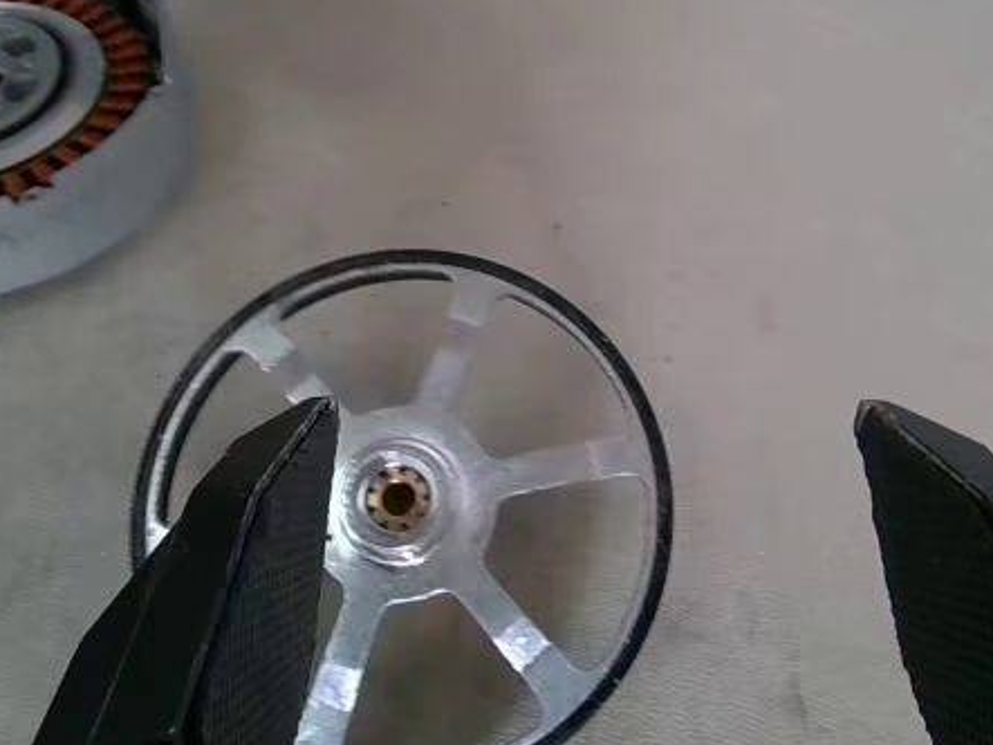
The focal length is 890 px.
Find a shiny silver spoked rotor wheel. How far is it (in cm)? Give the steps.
Location: (415, 501)
Edges: (260, 296), (575, 730)
Apparent span = √((575 − 260)² + (730 − 296)²) = 536 px
Actual span ≈ 8.3 cm
Distance = focal length × actual span ÷ apparent span = 890 × 8.3 ÷ 536 = 13.8 cm
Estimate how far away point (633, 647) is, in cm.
14.0
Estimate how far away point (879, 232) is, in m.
0.199
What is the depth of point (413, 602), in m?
0.142
